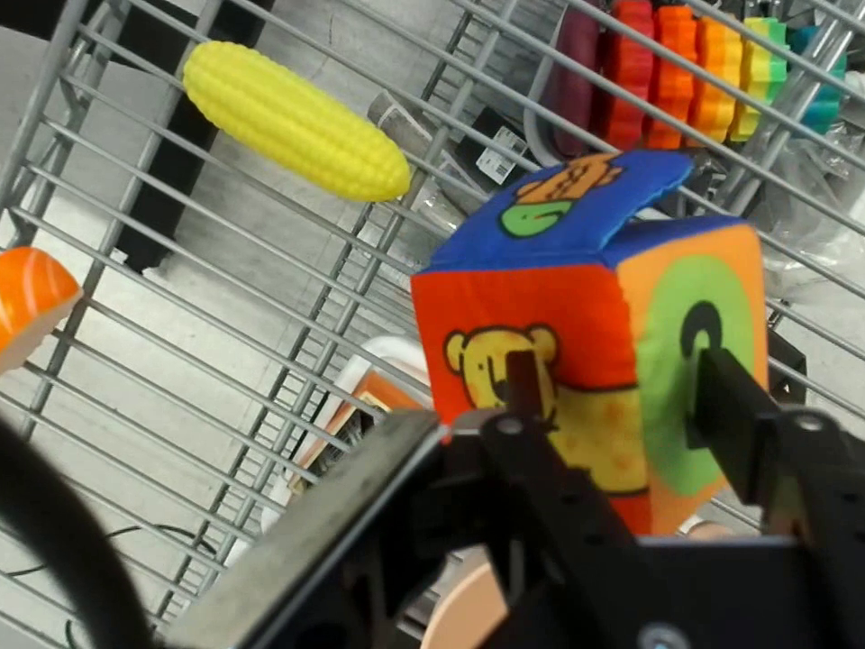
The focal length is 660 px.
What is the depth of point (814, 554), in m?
0.09
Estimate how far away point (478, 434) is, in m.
0.12
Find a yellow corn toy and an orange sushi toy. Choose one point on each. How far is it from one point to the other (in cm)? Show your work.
Yellow corn toy: at (293, 122), depth: about 23.5 cm
Orange sushi toy: at (7, 312), depth: about 25.4 cm
Offset in the image plane: about 13.4 cm
Depth offset = 25.4 - 23.5 = 1.9 cm
Straight-line distance = sqrt(offset in the image plane^2 + depth offset^2) = sqrt(13.4^2 + 1.9^2) = 13.5 cm
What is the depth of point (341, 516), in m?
0.10
